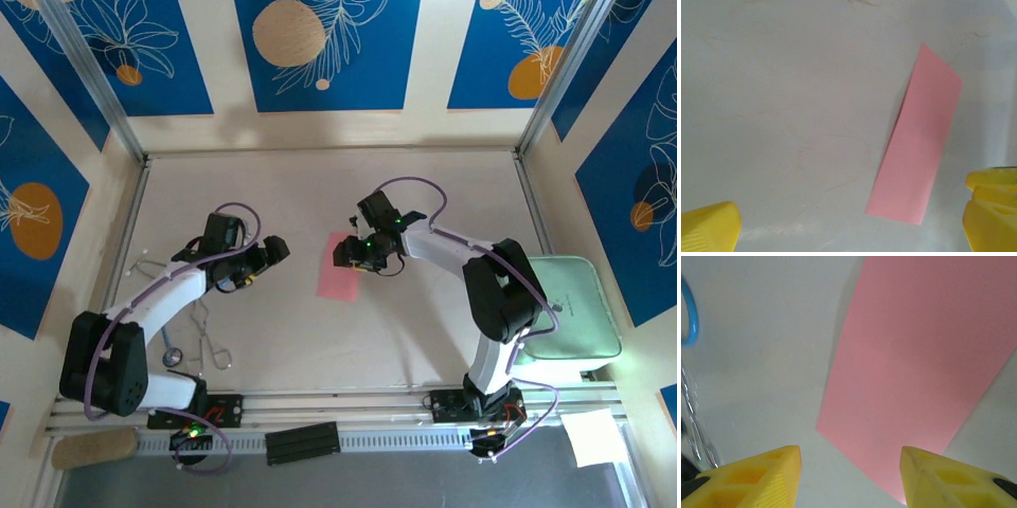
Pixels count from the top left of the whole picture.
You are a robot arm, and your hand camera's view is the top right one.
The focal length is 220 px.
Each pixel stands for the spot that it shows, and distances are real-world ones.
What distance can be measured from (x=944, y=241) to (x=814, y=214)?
24.0 cm

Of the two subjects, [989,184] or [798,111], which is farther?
[989,184]

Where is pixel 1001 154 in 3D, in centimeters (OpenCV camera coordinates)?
(28.7, 5.2, 41.8)

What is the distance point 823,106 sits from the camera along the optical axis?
183 millimetres

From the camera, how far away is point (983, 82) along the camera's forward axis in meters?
0.346

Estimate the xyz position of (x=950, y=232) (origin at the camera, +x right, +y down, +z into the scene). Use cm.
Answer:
(15.3, 16.0, 33.3)

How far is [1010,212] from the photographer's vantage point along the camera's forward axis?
0.252ft

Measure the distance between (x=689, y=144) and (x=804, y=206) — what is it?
0.095 meters

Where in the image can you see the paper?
(915, 146)

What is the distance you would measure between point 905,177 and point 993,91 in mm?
238

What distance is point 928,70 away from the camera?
0.855 feet

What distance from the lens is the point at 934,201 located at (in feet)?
0.976

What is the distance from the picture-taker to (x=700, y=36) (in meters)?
0.130

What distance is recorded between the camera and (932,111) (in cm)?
27.4

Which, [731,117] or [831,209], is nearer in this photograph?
[731,117]

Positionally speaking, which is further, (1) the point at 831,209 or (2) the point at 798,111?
(1) the point at 831,209

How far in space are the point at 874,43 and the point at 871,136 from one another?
0.087 m

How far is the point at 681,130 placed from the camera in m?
0.129
